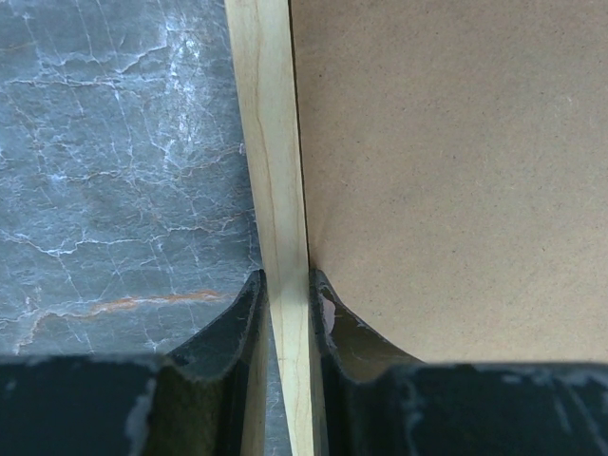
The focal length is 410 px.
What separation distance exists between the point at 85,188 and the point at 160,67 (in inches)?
1.95

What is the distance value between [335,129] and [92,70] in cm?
7.4

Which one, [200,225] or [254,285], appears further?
[200,225]

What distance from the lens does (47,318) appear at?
0.165 m

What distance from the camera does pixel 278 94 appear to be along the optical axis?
12.0 cm

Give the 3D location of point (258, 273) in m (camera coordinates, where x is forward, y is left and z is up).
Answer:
(0.139, 0.015, -0.015)

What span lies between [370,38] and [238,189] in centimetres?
6.2

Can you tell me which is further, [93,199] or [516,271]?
[516,271]

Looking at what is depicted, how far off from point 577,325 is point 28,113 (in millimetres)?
225

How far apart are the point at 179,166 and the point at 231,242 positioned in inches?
1.33

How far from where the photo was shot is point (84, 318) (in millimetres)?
166

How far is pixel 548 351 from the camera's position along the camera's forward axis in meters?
0.190

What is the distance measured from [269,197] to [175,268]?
1.90 inches

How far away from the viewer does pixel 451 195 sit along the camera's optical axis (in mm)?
144

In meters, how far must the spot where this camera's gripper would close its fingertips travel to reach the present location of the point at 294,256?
0.009

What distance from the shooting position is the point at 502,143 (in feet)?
0.443

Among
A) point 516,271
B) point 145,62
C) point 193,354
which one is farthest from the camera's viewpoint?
point 516,271

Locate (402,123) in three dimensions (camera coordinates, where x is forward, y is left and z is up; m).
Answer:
(0.130, -0.031, 0.033)

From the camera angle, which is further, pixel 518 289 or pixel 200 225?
pixel 518 289

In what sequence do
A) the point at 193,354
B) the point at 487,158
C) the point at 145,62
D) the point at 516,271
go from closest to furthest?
the point at 193,354 → the point at 145,62 → the point at 487,158 → the point at 516,271

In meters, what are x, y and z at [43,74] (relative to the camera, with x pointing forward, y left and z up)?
(0.116, 0.075, 0.044)

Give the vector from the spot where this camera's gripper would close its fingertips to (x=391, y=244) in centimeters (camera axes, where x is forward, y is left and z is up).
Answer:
(0.6, -3.8, 1.3)

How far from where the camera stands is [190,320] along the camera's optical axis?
170 mm

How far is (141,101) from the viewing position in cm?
12.1

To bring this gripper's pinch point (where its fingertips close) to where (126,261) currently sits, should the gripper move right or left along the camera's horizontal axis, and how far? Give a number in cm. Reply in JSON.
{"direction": "left", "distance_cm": 6.1}

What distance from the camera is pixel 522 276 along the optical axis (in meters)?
0.165

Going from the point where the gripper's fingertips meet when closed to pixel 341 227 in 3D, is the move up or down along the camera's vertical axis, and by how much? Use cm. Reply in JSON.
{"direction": "up", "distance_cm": 1.9}
